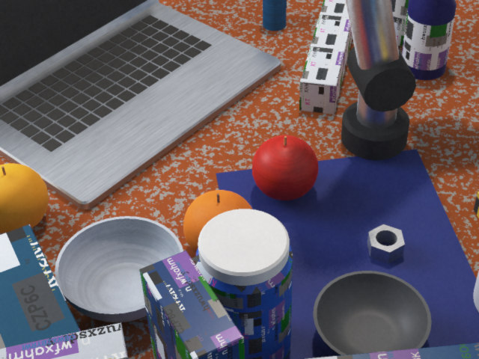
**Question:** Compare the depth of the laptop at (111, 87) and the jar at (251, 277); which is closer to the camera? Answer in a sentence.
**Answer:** Depth-wise, of the laptop at (111, 87) and the jar at (251, 277), the nearer is the jar.

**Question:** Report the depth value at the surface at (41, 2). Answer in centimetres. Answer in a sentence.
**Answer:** From the viewpoint of this photo, the surface at (41, 2) is 104.8 cm away.

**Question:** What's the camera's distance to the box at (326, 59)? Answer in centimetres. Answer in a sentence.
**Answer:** The z-distance from the camera to the box at (326, 59) is 100.5 cm.

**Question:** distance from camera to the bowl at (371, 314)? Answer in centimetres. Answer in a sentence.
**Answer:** In camera coordinates, the bowl at (371, 314) has a depth of 77.8 cm.

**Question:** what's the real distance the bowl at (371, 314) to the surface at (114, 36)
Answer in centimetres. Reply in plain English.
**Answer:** Straight-line distance, the bowl at (371, 314) to the surface at (114, 36): 52.9 cm.

